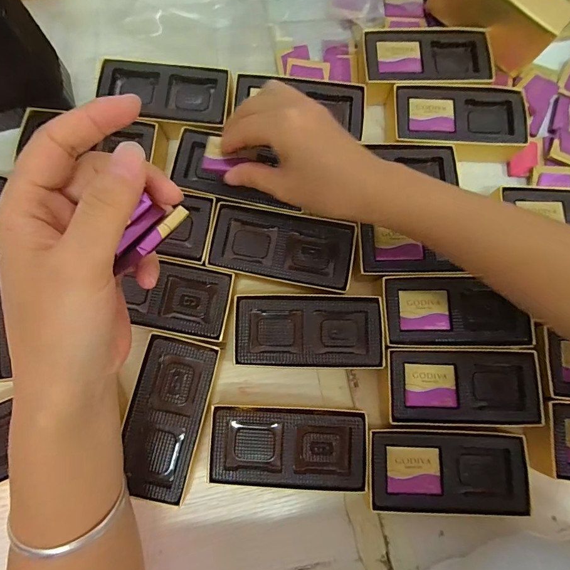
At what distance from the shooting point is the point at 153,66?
0.32 m

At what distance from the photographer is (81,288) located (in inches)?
5.31

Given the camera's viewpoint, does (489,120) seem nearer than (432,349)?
No

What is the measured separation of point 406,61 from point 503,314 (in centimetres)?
23.6

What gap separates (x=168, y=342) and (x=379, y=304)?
166mm

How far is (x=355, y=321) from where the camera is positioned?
288 mm

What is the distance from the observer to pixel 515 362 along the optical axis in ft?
0.93

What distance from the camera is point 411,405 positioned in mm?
274

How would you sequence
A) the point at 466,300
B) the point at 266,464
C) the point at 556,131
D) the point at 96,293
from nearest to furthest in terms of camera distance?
the point at 96,293, the point at 266,464, the point at 466,300, the point at 556,131

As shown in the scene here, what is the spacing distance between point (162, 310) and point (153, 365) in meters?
0.04

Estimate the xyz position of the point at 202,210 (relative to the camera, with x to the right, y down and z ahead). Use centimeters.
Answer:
(-6.8, -6.0, 29.7)

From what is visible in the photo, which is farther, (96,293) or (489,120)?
(489,120)

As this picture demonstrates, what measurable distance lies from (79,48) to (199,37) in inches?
4.64

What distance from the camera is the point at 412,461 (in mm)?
265

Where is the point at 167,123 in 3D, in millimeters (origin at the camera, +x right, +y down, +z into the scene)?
(-101, -138, 313)

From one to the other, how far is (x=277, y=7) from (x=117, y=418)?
1.314ft

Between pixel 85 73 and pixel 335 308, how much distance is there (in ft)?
1.08

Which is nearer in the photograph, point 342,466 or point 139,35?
point 342,466

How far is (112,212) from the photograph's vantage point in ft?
0.45

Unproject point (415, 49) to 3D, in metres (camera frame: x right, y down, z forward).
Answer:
(0.117, -0.211, 0.333)

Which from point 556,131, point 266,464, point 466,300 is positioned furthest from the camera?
point 556,131

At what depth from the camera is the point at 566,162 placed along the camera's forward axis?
13.37 inches

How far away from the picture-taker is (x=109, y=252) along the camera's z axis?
141 millimetres
